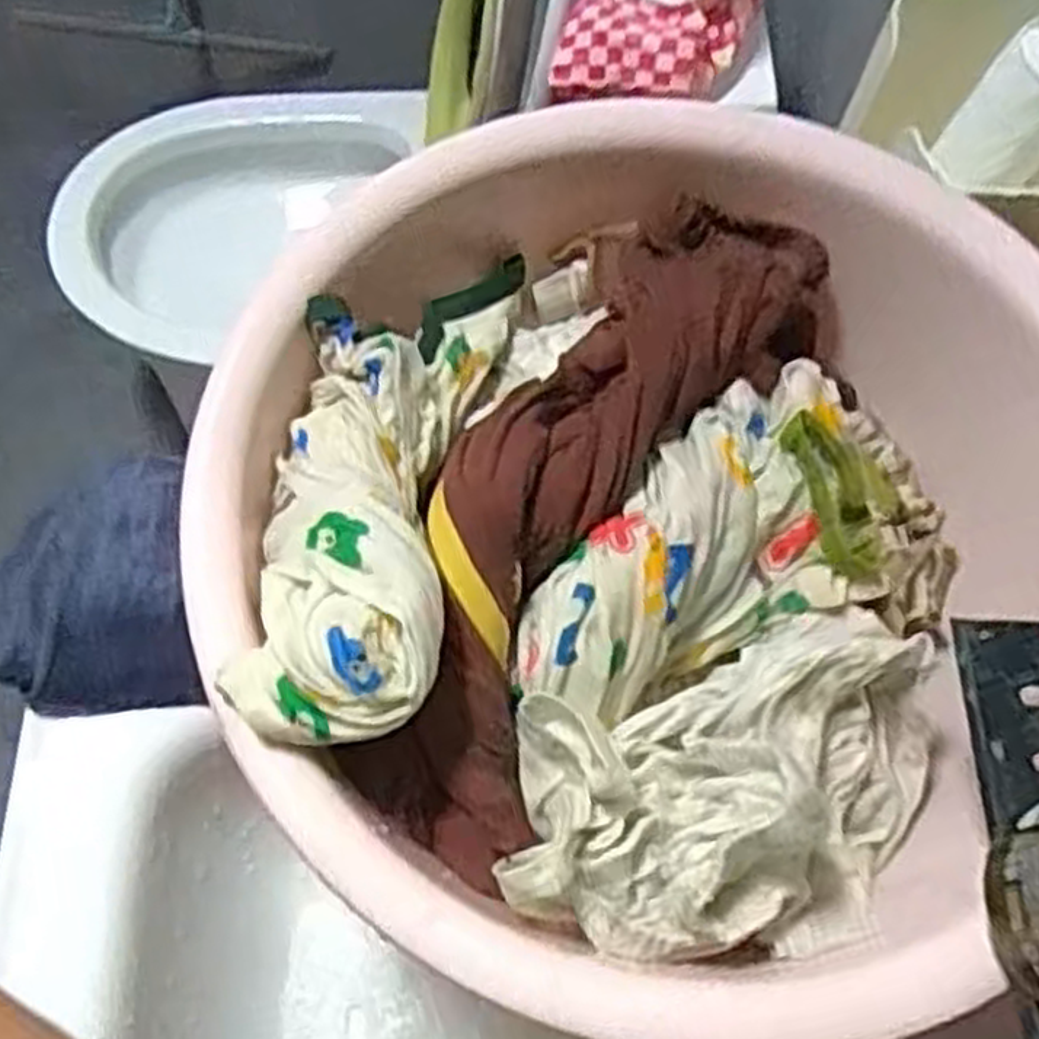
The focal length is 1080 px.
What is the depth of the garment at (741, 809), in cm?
41.1
